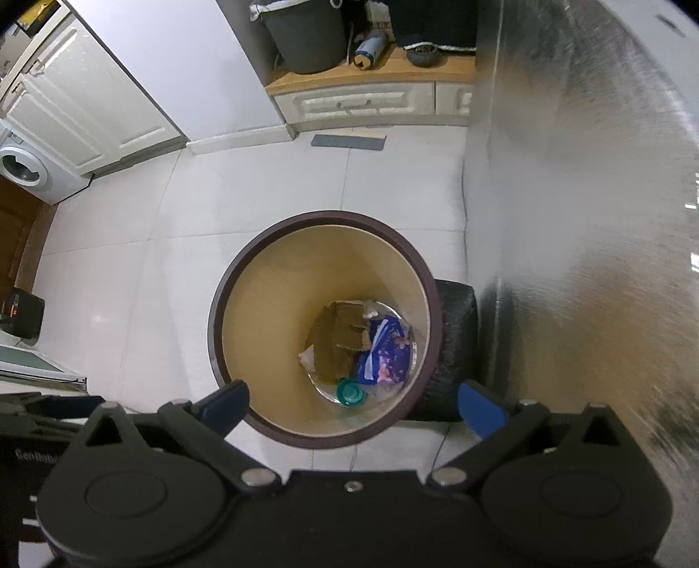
**Question:** Now find how far the spot at <565, 114> is from the spot at <419, 443>. [centimetres]
**Answer:** 73.1

**Question:** Measure the straight-line distance from the spot at <542, 311> to the spot at <315, 65>. [centimetres]
**Answer:** 91.3

**Question:** Tell which is farther away: the spot at <256, 312> or the spot at <204, 71>.
**Answer:** spot at <204, 71>

**Question:** Can you tell how far the spot at <419, 443> is from the camera? [centimetres]
**Answer:** 72.5

